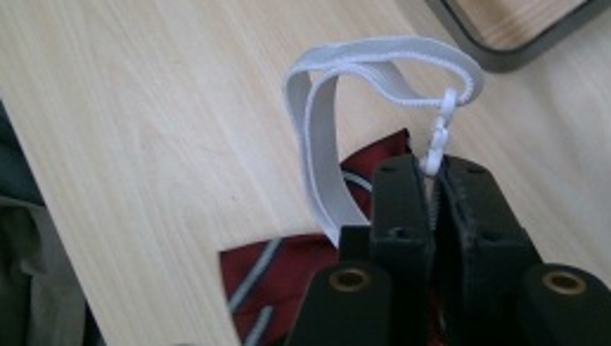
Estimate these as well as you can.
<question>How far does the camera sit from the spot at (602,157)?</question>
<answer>216 millimeters</answer>
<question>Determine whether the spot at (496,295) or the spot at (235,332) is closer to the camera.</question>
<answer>the spot at (496,295)</answer>
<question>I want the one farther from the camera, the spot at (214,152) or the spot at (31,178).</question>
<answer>the spot at (31,178)</answer>
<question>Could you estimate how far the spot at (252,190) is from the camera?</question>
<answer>264 millimeters</answer>
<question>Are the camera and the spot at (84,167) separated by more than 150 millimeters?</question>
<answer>yes</answer>
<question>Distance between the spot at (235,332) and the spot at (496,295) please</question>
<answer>202 millimeters</answer>
